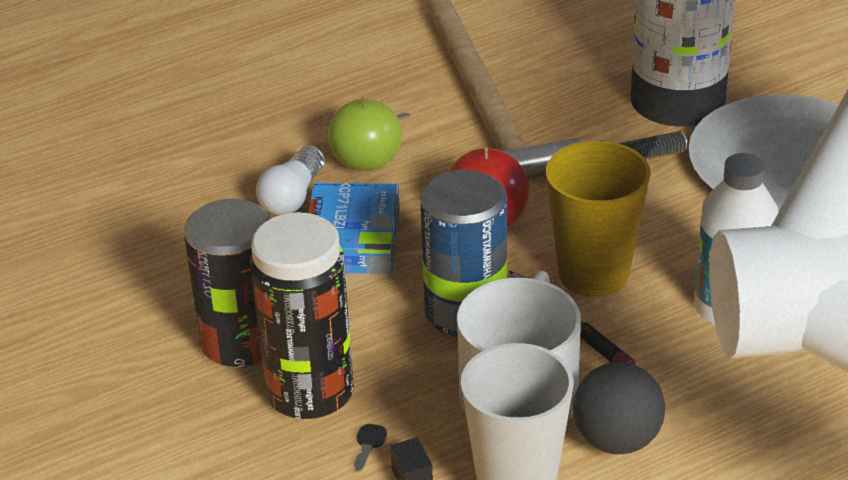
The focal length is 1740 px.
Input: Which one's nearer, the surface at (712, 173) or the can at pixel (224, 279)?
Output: can at pixel (224, 279)
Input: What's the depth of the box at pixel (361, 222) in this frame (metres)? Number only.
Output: 1.45
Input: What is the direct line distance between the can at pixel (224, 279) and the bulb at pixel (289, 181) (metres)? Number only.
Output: 0.20
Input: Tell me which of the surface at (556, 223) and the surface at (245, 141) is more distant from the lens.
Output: surface at (245, 141)
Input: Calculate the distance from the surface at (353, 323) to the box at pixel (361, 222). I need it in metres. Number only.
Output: 0.10
